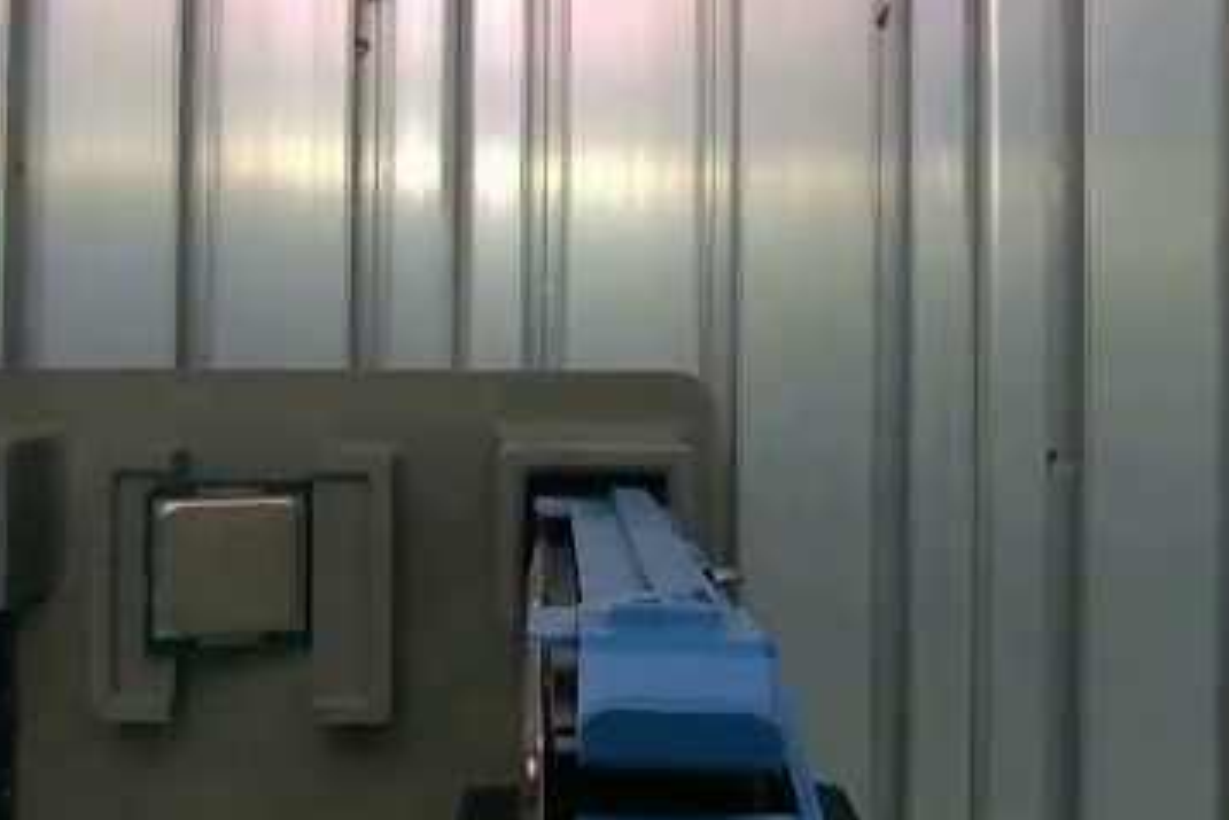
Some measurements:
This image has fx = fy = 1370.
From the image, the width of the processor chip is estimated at 0.033 m.
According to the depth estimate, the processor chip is 0.293 m from the camera.
